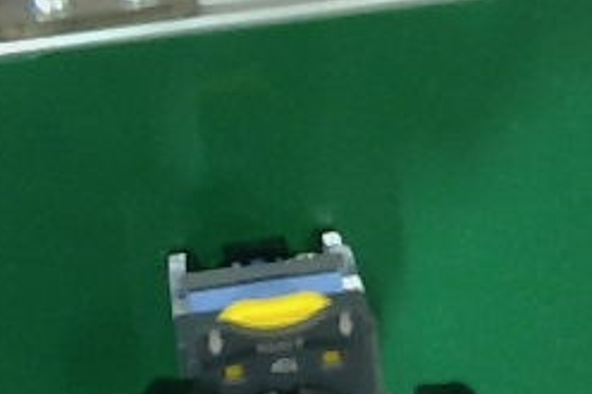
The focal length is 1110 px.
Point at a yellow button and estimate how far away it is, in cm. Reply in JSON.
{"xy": [268, 314], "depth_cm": 15.8}
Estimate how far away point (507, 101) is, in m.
0.186
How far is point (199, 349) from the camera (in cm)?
15.7
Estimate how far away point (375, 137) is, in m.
0.186
